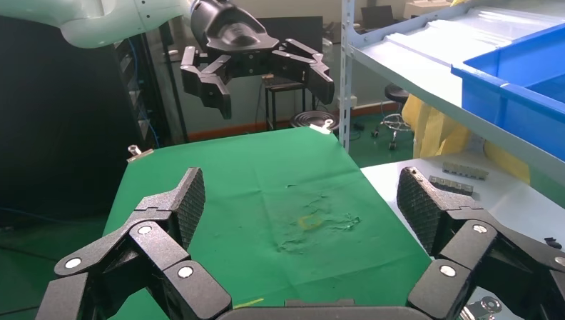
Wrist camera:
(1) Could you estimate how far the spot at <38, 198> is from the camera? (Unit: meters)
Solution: 1.841 m
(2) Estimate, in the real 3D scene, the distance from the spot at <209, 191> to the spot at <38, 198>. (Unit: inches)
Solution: 67.1 in
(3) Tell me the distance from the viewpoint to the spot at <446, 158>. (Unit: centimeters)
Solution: 97.0 cm
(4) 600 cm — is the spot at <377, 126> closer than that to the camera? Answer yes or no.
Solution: yes
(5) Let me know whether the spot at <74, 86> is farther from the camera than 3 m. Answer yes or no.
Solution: no
